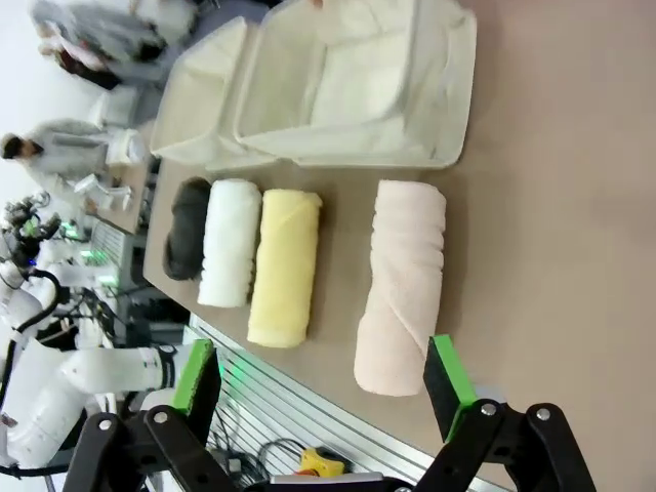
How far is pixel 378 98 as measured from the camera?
465 millimetres

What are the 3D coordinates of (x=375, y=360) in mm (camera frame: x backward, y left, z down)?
(-350, -45, 104)

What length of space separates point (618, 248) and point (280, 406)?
0.693 meters

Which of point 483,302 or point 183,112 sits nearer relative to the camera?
point 483,302

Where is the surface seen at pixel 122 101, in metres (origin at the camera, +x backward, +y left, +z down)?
(-3.580, 2.367, -1.737)

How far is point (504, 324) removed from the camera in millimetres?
332

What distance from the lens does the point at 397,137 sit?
1.095 ft

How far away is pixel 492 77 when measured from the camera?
35.8 centimetres

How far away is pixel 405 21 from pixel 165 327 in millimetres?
2021

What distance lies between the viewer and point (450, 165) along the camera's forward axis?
0.386 m

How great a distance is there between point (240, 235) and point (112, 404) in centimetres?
180.8

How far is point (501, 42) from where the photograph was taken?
1.149ft

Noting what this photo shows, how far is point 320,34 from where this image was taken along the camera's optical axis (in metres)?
0.497

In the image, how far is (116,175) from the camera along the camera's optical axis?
2.134m

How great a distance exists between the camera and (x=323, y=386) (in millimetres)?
482

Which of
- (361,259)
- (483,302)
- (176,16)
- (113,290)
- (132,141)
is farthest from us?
(176,16)

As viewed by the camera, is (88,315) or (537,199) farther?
(88,315)

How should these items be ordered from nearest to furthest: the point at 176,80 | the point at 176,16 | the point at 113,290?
the point at 176,80 → the point at 113,290 → the point at 176,16

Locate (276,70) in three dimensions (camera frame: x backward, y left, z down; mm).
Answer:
(-506, 78, -273)

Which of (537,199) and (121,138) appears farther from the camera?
(121,138)

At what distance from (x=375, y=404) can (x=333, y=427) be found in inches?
10.61

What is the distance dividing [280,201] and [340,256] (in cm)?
10.7

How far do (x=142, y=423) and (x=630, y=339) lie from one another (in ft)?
1.168
